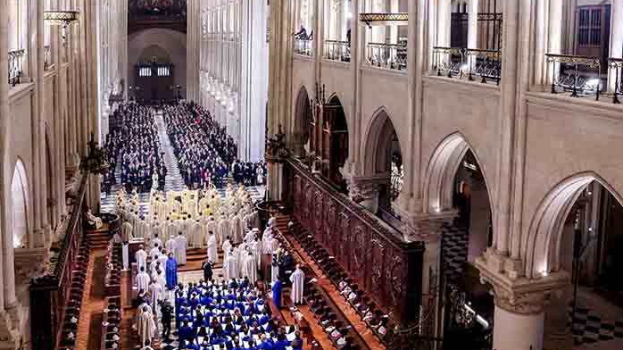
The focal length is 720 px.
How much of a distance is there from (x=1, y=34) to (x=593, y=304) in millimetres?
14808

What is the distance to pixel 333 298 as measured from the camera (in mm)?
18000

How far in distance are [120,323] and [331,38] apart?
1049 centimetres

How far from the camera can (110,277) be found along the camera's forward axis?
19.2m

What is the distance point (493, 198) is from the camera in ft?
40.4

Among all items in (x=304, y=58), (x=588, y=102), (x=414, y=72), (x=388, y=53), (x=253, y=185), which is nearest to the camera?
(x=588, y=102)

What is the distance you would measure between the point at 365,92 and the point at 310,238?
5969 millimetres

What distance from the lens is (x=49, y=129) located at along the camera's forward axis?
14576mm

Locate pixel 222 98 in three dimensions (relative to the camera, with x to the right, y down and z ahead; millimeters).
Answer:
(-5137, -4417, 41349)

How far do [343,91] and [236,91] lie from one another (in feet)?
54.4

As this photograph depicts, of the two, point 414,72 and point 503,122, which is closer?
point 503,122

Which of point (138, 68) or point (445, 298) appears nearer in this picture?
point (445, 298)

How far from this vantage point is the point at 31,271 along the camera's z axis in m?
12.2

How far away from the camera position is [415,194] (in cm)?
1556

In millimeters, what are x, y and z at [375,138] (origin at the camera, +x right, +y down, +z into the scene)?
(1675, -952, 18843)

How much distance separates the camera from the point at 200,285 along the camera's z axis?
1847 centimetres

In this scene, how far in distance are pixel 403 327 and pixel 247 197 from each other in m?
11.3

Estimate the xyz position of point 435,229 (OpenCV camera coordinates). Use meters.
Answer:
(2.66, 1.18, 15.50)

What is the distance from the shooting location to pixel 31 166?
472 inches

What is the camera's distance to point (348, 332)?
15.8 meters

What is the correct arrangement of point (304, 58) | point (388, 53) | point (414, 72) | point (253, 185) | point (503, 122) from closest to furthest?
point (503, 122), point (414, 72), point (388, 53), point (304, 58), point (253, 185)

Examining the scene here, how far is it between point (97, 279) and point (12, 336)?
10852 millimetres

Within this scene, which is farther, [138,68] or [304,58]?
[138,68]
